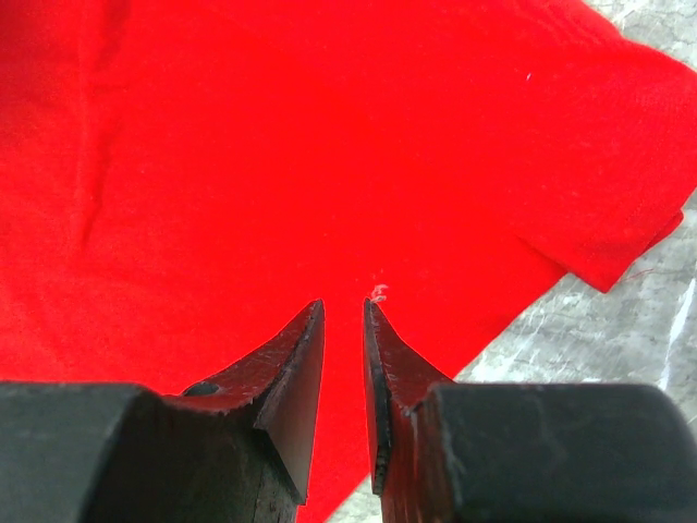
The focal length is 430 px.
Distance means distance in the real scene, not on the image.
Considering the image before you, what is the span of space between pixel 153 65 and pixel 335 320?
0.168 metres

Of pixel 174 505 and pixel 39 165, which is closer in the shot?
pixel 174 505

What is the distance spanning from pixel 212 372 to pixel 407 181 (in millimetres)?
156

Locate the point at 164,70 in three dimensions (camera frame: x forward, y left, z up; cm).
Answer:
(22.5, 10.2, 10.0)

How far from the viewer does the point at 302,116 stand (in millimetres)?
218

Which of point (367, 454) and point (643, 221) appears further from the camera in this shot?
point (367, 454)

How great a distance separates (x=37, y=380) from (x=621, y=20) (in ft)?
1.260

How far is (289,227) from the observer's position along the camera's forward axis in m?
0.229

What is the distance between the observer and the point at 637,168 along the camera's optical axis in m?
0.193

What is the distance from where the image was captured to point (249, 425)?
0.064 metres

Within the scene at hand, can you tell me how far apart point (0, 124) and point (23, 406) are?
29.4 cm

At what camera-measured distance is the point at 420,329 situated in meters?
0.227

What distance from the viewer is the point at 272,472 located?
0.081 m

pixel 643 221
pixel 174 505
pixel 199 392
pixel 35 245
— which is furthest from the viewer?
pixel 35 245

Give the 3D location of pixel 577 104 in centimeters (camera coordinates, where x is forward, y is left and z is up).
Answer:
(19.3, -10.1, 7.1)

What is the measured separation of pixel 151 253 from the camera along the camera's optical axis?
24.5 cm

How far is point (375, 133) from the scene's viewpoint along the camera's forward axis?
214 mm

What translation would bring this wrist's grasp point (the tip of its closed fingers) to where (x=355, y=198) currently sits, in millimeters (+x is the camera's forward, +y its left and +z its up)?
(72, -5, 50)

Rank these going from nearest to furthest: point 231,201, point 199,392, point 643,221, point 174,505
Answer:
1. point 174,505
2. point 199,392
3. point 643,221
4. point 231,201

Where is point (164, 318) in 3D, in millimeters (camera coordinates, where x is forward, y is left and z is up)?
(250, 112, -35)

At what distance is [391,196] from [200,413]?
18.3cm

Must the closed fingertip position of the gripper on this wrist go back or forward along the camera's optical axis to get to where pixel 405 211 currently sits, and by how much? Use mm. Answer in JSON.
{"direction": "forward", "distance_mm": 69}

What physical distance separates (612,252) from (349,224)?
0.420 feet

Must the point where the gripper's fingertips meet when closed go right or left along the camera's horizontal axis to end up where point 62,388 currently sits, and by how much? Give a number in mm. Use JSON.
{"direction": "left", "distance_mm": 18}

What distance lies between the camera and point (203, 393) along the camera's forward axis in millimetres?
74

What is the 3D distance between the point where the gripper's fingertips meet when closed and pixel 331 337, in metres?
0.089

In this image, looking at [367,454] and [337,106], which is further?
[367,454]
